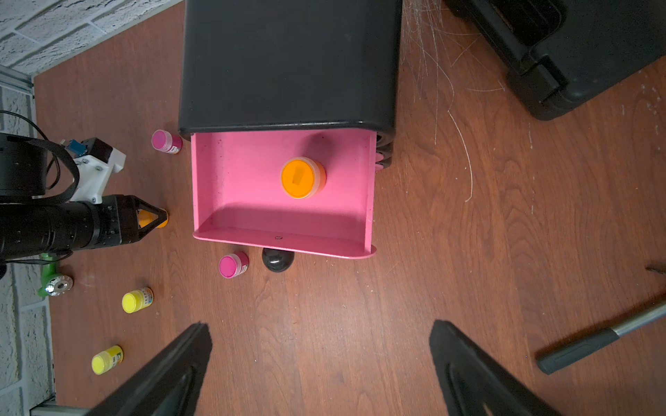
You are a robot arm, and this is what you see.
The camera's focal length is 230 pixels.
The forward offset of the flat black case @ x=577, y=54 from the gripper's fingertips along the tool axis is 198 mm.
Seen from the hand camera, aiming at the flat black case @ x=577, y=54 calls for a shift up.
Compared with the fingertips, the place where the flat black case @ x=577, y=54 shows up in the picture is higher.
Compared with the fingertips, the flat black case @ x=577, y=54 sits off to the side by 241 mm right.
